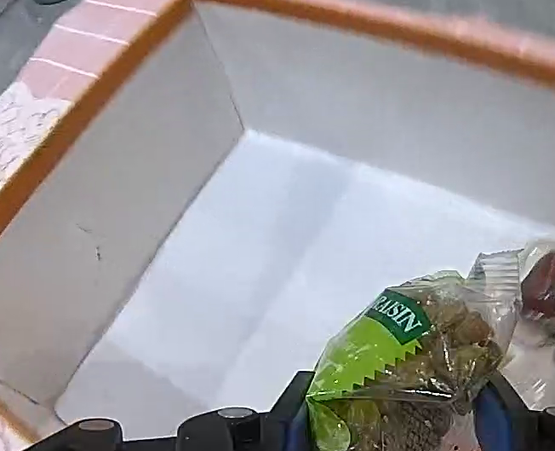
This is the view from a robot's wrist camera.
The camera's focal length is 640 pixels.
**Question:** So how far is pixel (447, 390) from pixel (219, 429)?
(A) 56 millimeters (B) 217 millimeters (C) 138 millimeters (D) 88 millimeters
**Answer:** A

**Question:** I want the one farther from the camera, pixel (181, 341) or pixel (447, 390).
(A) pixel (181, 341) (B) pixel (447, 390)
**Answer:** A

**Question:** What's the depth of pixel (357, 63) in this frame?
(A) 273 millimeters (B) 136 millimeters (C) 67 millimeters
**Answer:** A

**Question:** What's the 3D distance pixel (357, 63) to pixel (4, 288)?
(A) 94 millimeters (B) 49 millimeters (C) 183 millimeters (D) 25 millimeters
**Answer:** C

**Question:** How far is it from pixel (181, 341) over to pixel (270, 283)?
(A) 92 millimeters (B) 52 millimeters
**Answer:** B

